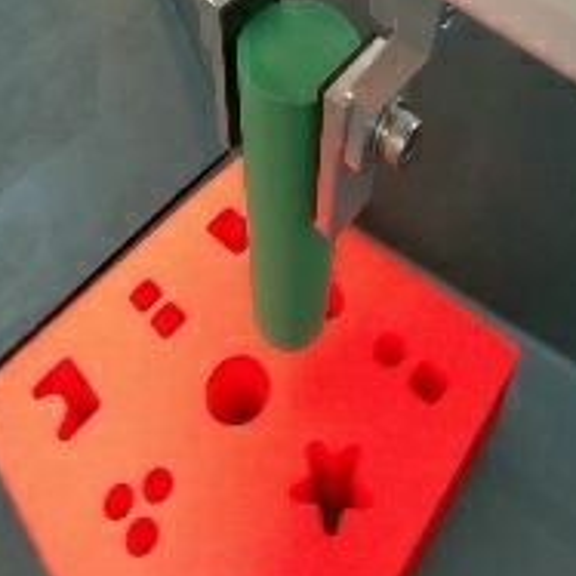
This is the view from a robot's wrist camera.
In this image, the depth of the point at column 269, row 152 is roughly 12.4cm.
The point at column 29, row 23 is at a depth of 38.7cm.
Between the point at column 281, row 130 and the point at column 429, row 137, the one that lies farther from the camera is the point at column 429, row 137.
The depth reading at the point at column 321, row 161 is 11.9cm.
